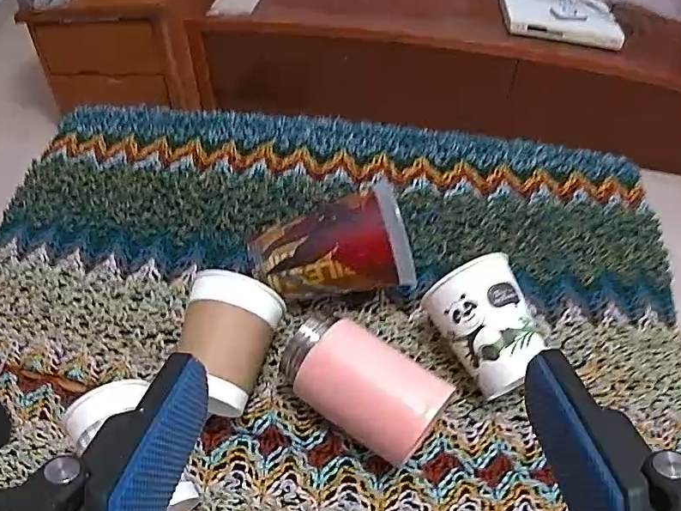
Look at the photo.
The overall length of the red cup at x=348, y=246 works out to 11.1 centimeters.
The camera depth at the red cup at x=348, y=246 is 36.9 centimeters.
The real width of the red cup at x=348, y=246 is roughly 6.4 centimeters.
